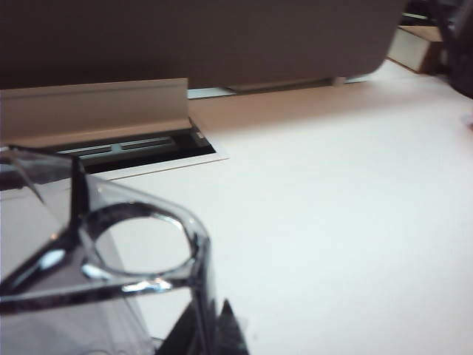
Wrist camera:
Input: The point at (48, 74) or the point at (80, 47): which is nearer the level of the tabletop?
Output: point at (48, 74)
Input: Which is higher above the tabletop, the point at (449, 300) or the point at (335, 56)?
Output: point at (335, 56)
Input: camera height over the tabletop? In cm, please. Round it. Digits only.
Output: 23
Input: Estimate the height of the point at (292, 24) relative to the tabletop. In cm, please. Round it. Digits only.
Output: 12
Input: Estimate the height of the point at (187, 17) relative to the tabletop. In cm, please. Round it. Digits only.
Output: 12
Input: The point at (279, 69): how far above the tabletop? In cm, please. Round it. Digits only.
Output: 5
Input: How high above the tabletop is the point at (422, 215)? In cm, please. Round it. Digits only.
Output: 0
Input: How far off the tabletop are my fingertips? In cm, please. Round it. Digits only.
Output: 14
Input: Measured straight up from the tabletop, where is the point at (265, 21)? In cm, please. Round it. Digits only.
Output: 12
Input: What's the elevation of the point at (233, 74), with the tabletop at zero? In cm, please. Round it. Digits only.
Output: 4
